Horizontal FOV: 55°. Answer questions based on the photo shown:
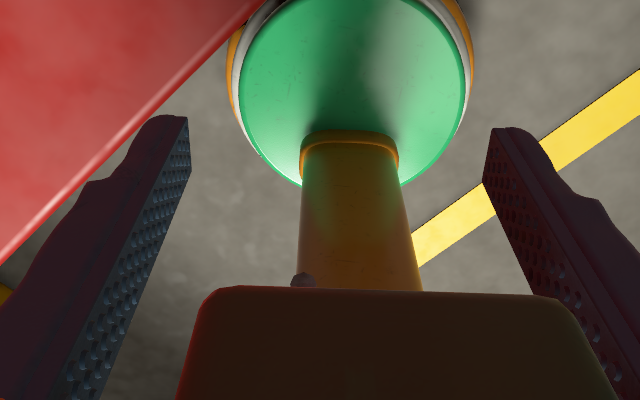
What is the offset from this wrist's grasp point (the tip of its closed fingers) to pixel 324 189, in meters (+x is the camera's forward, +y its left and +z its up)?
(0.645, -0.001, 0.000)

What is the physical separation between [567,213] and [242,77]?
83.9 cm

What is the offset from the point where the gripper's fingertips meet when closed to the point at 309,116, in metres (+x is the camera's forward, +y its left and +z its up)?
(0.785, 0.021, 0.116)

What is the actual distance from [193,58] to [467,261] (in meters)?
1.097

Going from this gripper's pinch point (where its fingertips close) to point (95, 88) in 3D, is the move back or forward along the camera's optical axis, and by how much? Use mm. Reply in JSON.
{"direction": "forward", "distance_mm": 176}

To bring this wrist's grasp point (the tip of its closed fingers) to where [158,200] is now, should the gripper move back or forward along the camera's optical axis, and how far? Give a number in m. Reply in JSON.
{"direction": "back", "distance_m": 0.033}

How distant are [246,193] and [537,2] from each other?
652 mm

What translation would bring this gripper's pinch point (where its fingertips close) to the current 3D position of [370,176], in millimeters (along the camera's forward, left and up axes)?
(679, -65, 19)

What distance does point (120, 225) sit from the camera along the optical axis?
0.116 metres

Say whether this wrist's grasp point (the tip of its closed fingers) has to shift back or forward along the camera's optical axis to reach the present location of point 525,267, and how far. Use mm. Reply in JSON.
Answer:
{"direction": "back", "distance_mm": 34}

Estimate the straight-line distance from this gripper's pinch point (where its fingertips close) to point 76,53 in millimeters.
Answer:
226

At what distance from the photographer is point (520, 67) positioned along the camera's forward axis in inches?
43.96

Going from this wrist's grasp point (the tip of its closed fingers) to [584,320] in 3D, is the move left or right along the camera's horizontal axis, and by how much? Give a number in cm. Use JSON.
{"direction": "right", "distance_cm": 4.0}

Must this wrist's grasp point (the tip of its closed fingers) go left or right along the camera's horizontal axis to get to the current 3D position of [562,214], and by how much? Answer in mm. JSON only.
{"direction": "right", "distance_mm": 44}

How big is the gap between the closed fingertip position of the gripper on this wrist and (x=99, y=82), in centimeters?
22.3

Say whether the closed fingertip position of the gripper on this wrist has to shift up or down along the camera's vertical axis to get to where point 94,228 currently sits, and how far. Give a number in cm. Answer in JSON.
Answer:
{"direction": "down", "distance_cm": 1.9}

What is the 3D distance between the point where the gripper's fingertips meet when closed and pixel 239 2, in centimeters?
18.3

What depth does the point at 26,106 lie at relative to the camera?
1.149 ft

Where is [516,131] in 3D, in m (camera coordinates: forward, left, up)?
(0.160, -0.051, 0.018)

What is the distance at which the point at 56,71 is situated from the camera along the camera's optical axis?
0.340 metres
